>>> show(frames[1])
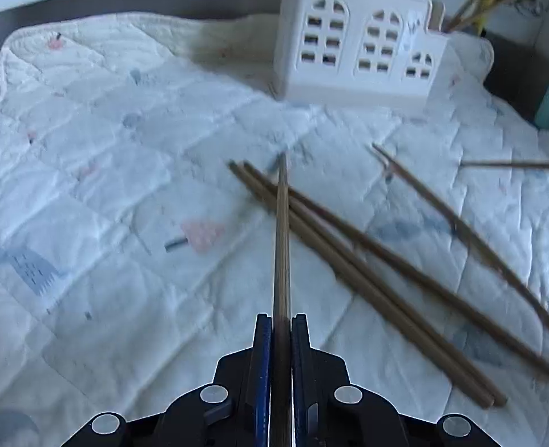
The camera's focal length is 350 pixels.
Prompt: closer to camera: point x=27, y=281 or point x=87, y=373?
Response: point x=87, y=373

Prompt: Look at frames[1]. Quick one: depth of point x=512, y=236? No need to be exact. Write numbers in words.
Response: twenty-five centimetres

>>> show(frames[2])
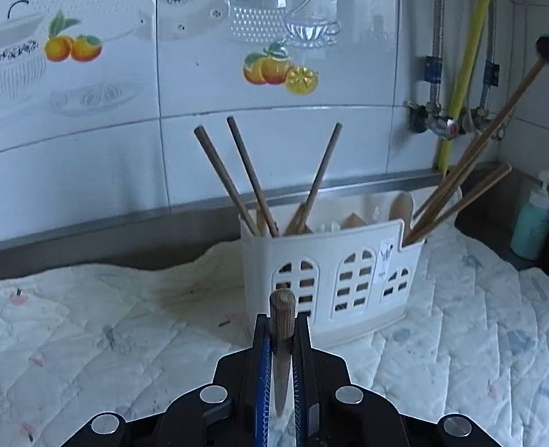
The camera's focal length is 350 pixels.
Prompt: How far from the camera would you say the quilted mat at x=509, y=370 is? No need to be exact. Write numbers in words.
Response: thirty centimetres

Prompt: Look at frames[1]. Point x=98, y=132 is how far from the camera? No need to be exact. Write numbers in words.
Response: twenty-eight centimetres

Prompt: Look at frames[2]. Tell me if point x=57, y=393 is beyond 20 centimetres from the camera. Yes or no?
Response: yes

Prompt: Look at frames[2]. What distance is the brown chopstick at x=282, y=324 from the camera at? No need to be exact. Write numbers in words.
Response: twelve centimetres

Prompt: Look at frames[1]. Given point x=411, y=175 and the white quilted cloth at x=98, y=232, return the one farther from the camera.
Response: point x=411, y=175

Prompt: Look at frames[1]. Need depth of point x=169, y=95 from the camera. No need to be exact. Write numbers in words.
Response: thirty-four centimetres

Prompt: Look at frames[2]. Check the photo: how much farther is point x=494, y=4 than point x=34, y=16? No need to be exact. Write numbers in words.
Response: sixteen centimetres

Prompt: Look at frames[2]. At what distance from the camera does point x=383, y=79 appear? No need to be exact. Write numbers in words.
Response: forty-six centimetres

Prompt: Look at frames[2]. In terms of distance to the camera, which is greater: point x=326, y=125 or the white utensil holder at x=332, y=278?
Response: point x=326, y=125

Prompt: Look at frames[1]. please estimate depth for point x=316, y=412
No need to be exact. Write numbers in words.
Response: seven centimetres

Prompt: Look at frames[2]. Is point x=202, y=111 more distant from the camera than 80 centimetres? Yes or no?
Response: no

